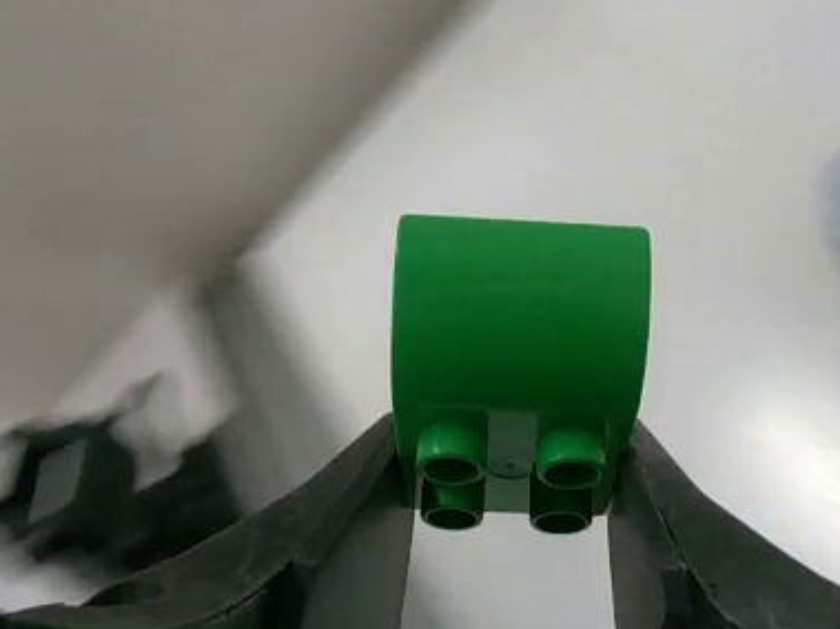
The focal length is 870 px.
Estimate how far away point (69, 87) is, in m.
0.636
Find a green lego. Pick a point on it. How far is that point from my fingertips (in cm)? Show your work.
Where the fingertips would meet: at (510, 435), depth ≈ 14.9 cm
Green lego: at (517, 317), depth ≈ 11.0 cm
Forward = object depth - fingertip depth = 11.0 - 14.9 = -3.9 cm
Right of the fingertips ≈ 0.2 cm
Down from the fingertips ≈ -2.0 cm
Distance = √(forward² + right² + down²) = √((-3.9)² + 0.2² + (-2.0)²) = 4.4 cm
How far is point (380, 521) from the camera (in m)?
0.113
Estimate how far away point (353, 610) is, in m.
0.098
